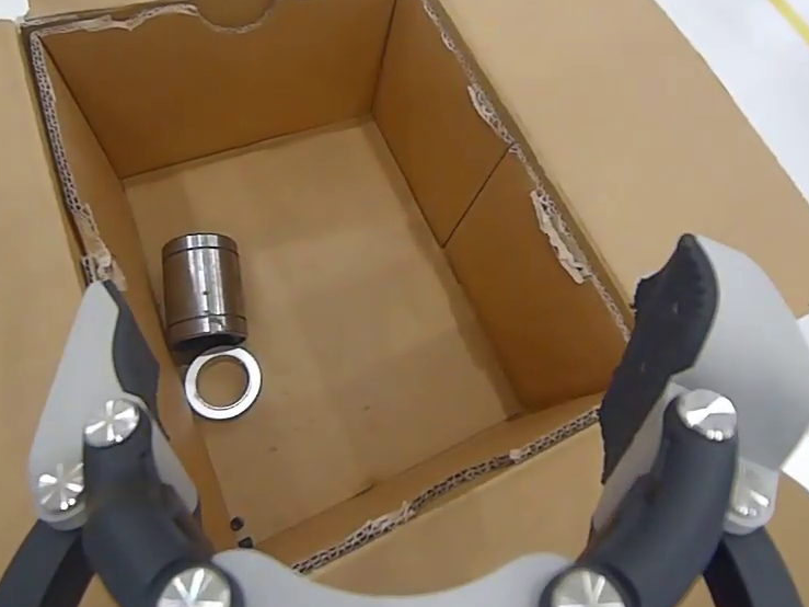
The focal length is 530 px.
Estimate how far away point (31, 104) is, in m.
0.249
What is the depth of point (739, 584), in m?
0.072
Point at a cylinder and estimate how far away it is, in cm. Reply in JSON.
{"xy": [205, 305], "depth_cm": 33.8}
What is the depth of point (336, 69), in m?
0.404
